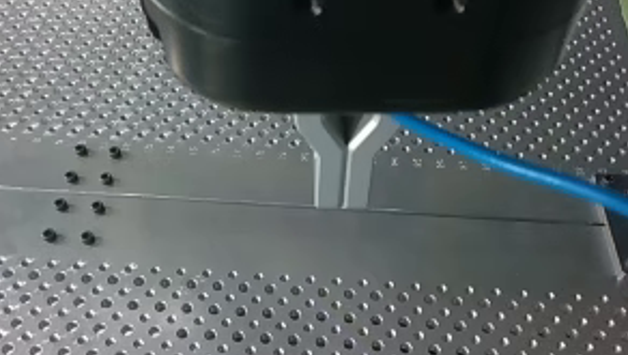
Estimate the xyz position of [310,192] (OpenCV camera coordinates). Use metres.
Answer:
(-0.003, 0.013, 0.552)

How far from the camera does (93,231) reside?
52.0 centimetres

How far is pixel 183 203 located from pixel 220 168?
0.047m

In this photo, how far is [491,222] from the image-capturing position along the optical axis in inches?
21.31

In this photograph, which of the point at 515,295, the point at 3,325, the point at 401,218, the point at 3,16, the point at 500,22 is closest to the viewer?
the point at 500,22

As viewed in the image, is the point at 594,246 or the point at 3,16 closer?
the point at 594,246

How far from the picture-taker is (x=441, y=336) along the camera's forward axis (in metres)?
0.476

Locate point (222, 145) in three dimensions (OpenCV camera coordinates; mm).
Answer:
(-82, -29, 583)

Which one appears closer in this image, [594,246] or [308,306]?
[308,306]

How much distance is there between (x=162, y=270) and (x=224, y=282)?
50 millimetres

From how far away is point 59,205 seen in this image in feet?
1.752

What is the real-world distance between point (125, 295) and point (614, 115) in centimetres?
46.7

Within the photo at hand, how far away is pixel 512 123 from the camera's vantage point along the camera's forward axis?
613 mm

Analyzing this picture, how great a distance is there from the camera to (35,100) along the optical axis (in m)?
0.610

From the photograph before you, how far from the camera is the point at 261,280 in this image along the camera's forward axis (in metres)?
0.499

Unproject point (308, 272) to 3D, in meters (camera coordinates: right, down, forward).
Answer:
(-0.004, 0.073, 0.505)

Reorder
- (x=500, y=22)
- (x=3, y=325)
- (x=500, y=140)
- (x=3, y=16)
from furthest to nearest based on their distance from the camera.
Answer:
(x=3, y=16)
(x=500, y=140)
(x=3, y=325)
(x=500, y=22)

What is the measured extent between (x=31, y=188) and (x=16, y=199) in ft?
0.048

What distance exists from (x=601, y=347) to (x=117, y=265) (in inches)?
14.22

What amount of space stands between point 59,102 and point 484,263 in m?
0.409

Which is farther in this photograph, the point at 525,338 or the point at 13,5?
the point at 13,5

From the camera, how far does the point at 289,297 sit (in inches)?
19.30

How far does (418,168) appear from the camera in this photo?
0.575 meters
